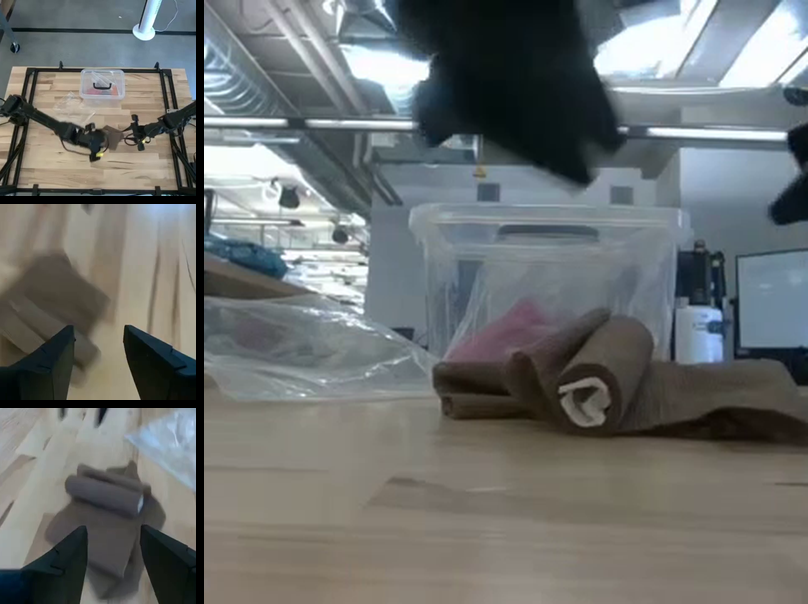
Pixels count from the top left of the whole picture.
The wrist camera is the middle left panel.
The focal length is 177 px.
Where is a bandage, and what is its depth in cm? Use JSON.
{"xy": [47, 307], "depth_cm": 23.6}
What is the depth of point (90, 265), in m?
0.262
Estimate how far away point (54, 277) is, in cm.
25.0
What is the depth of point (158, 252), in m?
0.277
